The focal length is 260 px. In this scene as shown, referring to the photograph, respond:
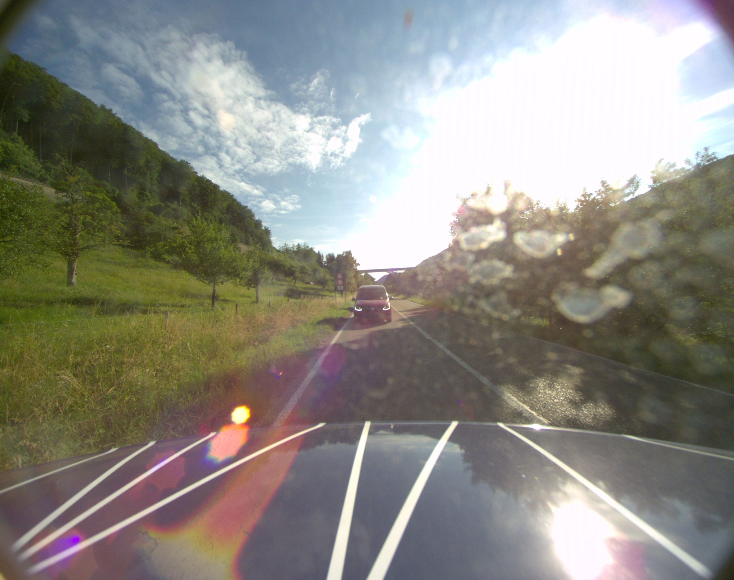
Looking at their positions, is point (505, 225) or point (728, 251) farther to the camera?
point (505, 225)

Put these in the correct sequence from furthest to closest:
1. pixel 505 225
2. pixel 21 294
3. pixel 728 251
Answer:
pixel 505 225 > pixel 21 294 > pixel 728 251

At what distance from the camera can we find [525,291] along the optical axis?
412 inches

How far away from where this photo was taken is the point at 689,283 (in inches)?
271

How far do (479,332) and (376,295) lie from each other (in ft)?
22.0

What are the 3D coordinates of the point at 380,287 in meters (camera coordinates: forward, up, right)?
(14.21, 0.29, 0.65)

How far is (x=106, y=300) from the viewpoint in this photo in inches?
501

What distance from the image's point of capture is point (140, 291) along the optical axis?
17867 millimetres

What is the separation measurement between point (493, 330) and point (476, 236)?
657 cm

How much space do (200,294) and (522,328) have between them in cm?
2370

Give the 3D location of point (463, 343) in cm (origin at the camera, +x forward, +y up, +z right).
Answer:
(757, -149, 280)

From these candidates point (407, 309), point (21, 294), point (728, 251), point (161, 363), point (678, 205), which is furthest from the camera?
point (407, 309)

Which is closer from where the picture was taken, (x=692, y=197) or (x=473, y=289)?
(x=692, y=197)

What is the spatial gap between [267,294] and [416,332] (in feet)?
90.9

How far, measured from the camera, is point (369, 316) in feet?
37.9

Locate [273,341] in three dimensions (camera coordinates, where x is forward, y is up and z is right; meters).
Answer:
(7.67, -1.45, -2.84)

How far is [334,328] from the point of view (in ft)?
36.5

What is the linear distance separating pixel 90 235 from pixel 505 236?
24.5 m

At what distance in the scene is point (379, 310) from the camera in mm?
11549

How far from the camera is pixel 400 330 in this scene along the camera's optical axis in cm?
1020

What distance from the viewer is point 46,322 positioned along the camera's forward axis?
7.74m

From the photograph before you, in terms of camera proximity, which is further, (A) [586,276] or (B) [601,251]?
(A) [586,276]

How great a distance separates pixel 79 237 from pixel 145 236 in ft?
109
